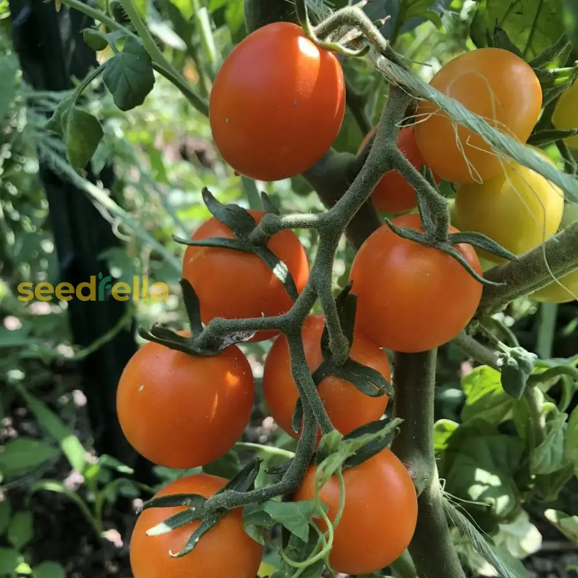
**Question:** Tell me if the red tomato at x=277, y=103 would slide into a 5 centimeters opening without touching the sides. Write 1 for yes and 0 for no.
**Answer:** 1

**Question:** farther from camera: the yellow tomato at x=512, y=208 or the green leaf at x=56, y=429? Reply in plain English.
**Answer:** When the yellow tomato at x=512, y=208 and the green leaf at x=56, y=429 are compared by camera distance, the farther is the green leaf.

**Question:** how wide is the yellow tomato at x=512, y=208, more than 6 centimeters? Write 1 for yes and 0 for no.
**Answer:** 0

